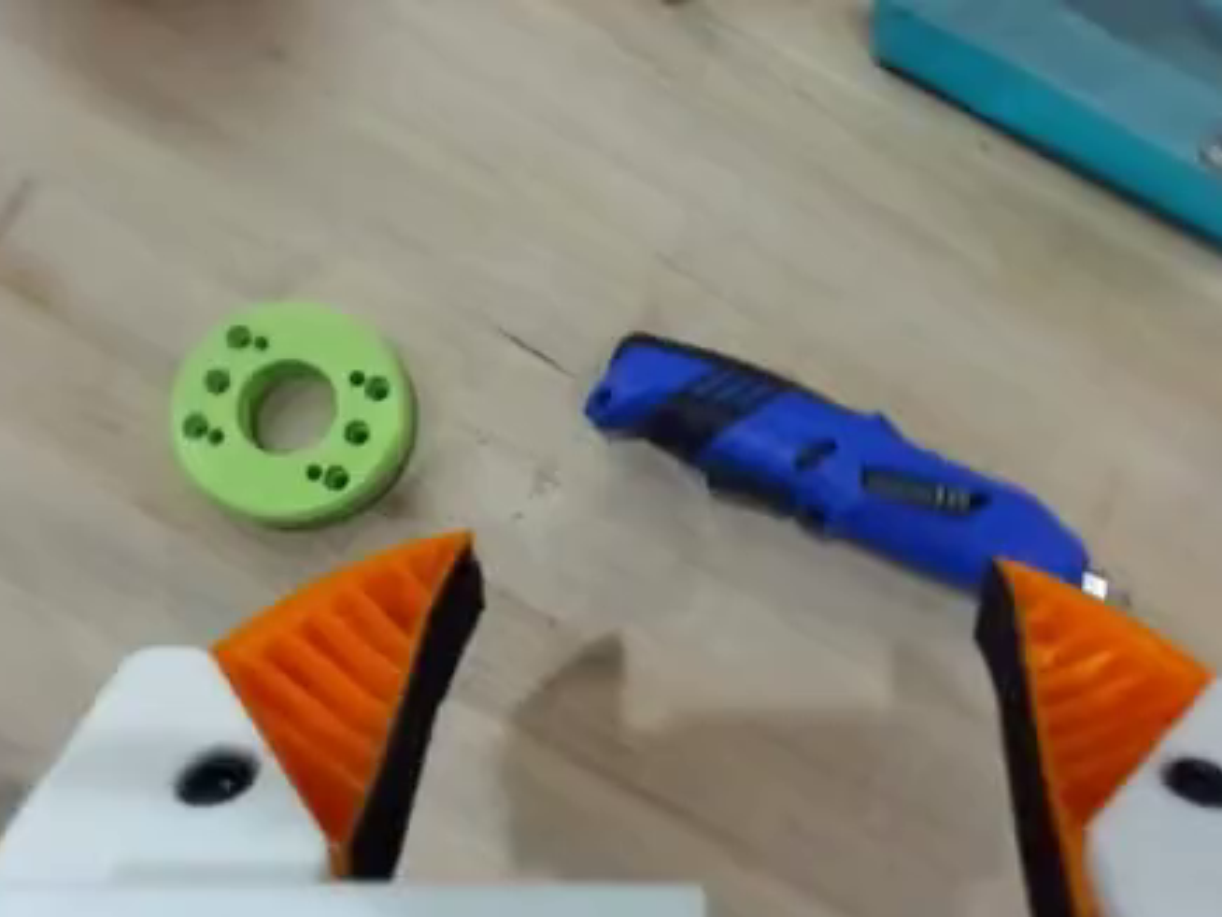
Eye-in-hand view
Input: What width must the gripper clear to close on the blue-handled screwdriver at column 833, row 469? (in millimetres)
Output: 51 mm.
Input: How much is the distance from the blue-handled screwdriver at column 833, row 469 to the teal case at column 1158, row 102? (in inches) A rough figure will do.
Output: 9 in.
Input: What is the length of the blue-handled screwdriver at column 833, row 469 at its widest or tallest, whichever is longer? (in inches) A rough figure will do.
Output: 8 in.
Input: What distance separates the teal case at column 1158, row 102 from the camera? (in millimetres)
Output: 437 mm.
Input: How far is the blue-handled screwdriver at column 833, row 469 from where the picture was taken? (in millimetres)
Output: 388 mm.
